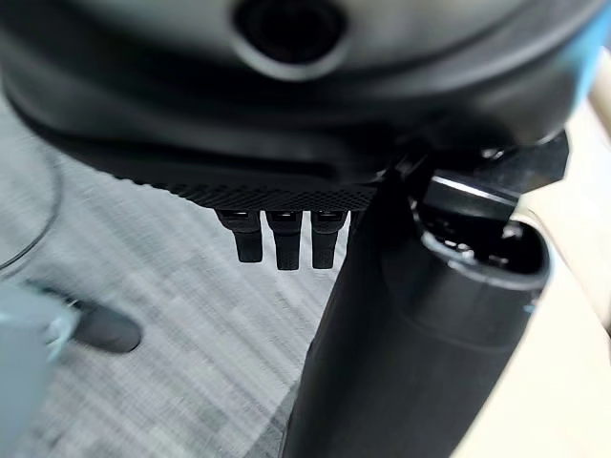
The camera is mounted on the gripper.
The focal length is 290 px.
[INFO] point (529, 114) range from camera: 53 millimetres
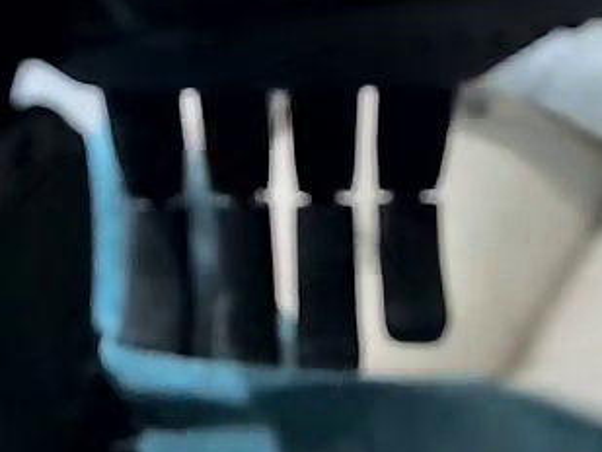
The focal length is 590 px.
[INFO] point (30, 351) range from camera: 69 millimetres
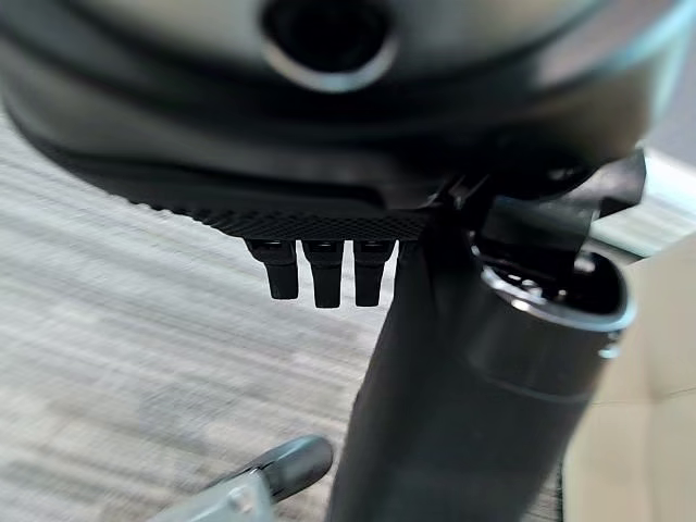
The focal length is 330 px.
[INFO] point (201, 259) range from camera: 639 millimetres
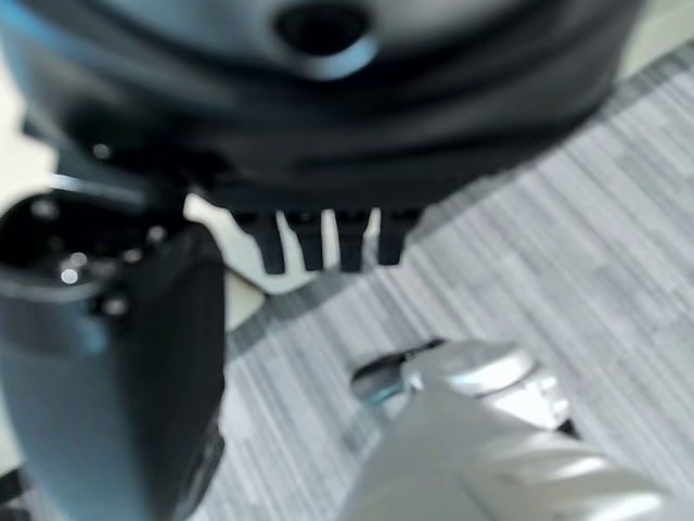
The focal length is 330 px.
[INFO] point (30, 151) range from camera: 236 millimetres
